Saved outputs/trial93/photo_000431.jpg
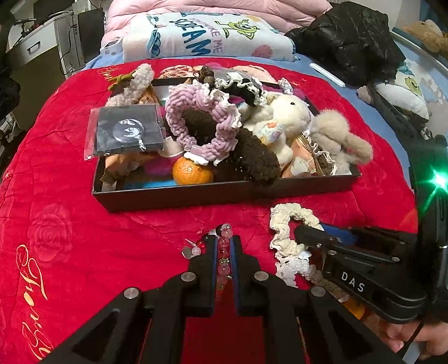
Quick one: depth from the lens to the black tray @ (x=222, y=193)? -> Somewhere near 170mm.
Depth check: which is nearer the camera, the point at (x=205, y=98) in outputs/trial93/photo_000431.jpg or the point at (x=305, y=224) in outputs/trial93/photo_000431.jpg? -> Looks like the point at (x=205, y=98) in outputs/trial93/photo_000431.jpg.
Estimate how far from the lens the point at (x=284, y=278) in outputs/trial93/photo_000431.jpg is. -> Around 141mm.
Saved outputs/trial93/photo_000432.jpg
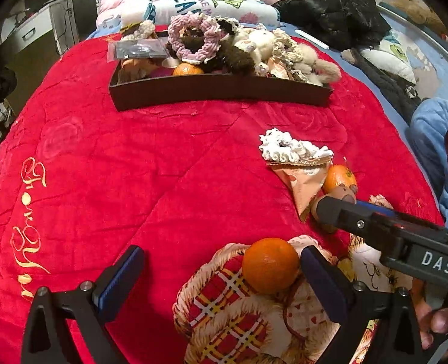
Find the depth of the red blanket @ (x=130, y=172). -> About 149mm.
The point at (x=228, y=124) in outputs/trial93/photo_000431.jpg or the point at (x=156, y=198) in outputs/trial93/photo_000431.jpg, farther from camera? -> The point at (x=156, y=198) in outputs/trial93/photo_000431.jpg, by depth.
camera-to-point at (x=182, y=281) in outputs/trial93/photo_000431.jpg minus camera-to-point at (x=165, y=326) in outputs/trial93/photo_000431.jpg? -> by 25mm
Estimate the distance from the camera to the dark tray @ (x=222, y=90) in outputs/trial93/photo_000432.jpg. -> Close to 209mm.
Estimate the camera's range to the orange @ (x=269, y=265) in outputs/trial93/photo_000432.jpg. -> Around 101mm.
